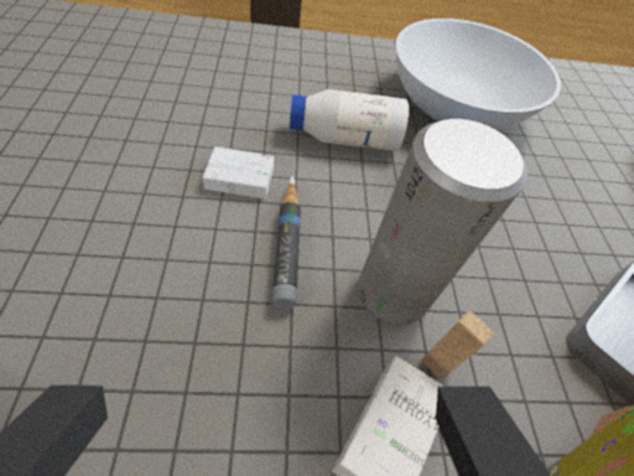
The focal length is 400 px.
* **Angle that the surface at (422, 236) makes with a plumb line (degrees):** 0
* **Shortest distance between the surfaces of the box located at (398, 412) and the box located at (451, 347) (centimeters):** 1.5
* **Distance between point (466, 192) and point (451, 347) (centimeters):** 10.2
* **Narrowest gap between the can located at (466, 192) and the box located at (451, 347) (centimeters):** 2.0
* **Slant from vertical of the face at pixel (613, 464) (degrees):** 35
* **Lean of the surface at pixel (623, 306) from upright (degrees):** 90
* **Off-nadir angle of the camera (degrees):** 37
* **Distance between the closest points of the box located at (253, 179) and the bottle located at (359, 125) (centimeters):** 3.8
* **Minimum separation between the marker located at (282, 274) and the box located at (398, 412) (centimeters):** 7.0
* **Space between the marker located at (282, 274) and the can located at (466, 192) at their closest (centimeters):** 4.3
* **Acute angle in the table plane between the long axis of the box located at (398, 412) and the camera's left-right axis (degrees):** 58
